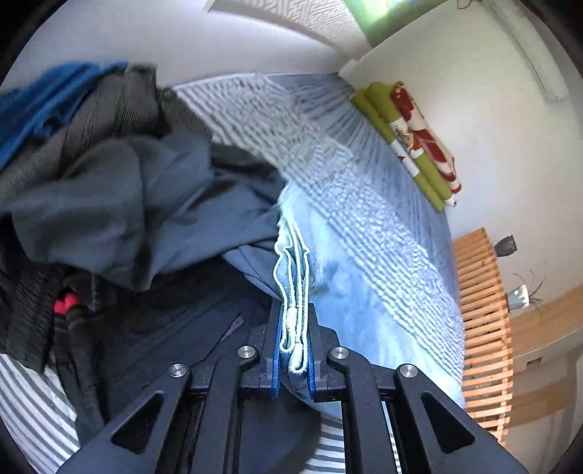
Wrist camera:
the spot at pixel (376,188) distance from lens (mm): 672
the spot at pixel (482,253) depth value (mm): 1004
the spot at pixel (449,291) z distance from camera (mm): 819
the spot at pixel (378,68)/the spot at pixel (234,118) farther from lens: spot at pixel (378,68)
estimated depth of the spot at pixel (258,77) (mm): 518
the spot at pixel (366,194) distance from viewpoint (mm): 594
